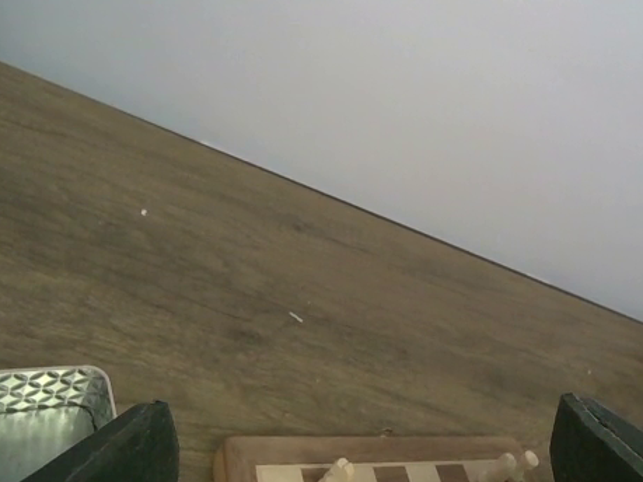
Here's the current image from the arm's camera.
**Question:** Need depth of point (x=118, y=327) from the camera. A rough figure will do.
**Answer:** around 44 centimetres

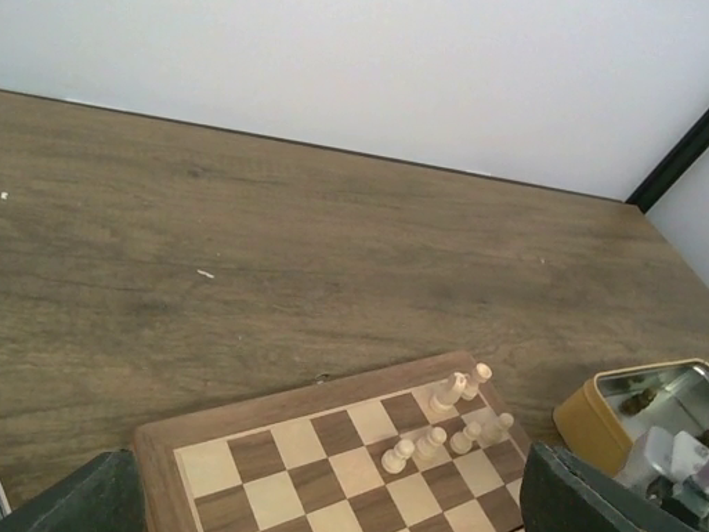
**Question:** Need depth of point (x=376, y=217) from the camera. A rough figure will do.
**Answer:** around 63 centimetres

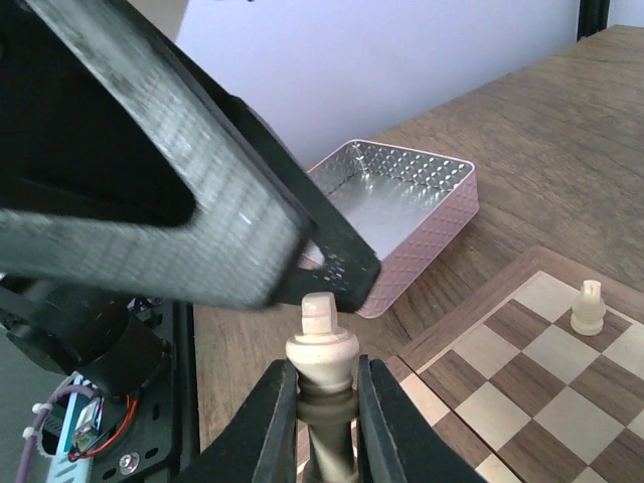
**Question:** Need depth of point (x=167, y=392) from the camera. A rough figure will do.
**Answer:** around 33 centimetres

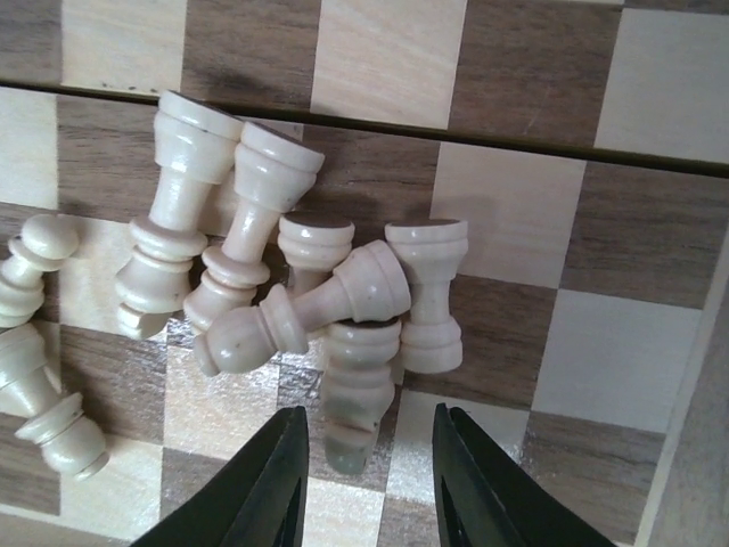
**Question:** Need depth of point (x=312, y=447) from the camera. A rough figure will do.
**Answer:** around 11 centimetres

